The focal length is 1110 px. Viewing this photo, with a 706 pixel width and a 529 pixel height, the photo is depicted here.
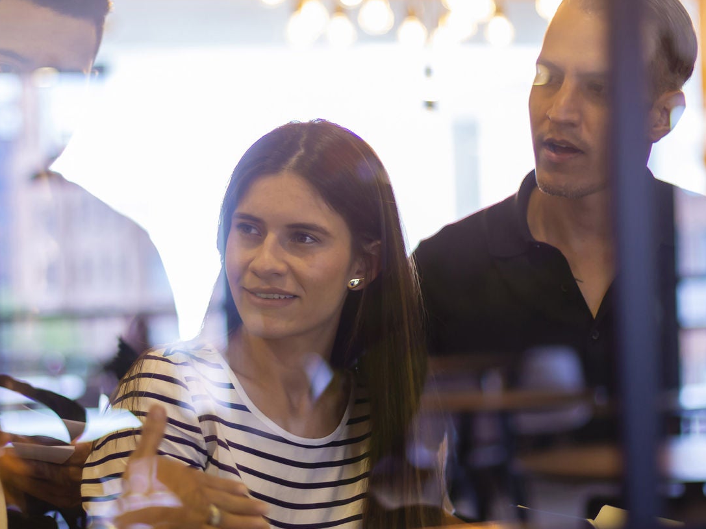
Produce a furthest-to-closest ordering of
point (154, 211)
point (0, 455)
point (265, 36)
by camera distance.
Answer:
point (265, 36) > point (154, 211) > point (0, 455)

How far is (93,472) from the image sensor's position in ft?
3.66

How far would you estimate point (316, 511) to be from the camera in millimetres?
1140

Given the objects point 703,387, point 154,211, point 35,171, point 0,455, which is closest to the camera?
point 0,455

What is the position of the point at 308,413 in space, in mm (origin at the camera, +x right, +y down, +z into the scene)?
(-47, 159, 1183)

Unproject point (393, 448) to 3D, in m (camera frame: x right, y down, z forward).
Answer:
(0.04, 0.20, 1.19)

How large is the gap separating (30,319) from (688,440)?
1399mm

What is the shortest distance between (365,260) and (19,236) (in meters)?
1.89

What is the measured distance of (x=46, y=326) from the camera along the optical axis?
2437 mm

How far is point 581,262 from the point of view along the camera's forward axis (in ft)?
4.71

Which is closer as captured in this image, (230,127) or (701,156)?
(230,127)

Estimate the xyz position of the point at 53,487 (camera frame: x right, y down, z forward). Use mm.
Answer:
(-305, 227, 1126)

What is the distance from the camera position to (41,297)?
9.46ft

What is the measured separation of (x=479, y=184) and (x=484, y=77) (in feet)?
2.00

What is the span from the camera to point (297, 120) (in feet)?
4.26

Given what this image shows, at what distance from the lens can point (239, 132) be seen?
4.28 metres

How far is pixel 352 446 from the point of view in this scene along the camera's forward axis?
1179 mm

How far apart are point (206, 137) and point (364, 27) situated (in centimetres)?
94

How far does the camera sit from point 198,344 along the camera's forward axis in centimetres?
121

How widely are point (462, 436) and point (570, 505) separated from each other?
0.85m

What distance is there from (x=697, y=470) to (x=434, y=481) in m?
0.53

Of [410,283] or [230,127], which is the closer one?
[410,283]
